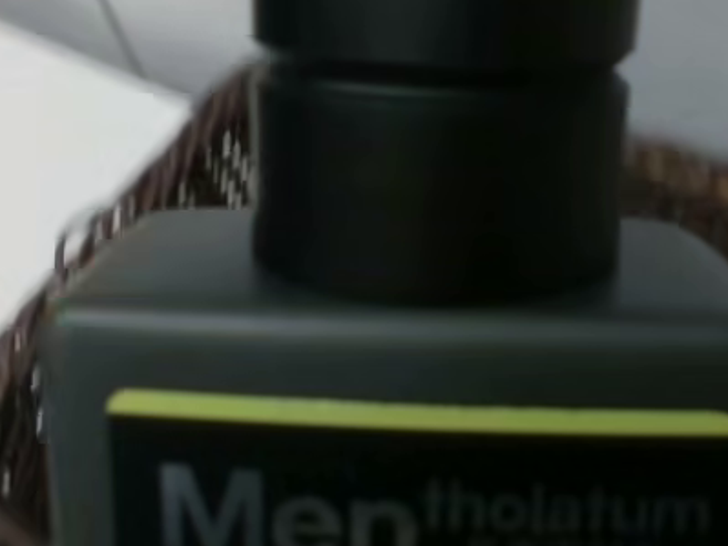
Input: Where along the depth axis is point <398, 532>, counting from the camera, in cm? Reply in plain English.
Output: 8.7 cm or so.
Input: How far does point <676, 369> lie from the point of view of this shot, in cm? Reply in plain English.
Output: About 8.4 cm from the camera.
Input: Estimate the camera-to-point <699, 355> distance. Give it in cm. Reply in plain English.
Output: 8.4 cm or so.
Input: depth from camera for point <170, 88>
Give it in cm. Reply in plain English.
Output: It's roughly 53.1 cm from the lens.
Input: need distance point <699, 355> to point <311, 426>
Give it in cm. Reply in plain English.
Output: That's roughly 3.0 cm.
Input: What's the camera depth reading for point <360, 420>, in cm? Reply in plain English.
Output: 8.5 cm or so.
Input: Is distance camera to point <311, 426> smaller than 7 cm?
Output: No
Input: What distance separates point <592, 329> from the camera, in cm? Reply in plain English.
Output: Roughly 8.5 cm from the viewpoint.
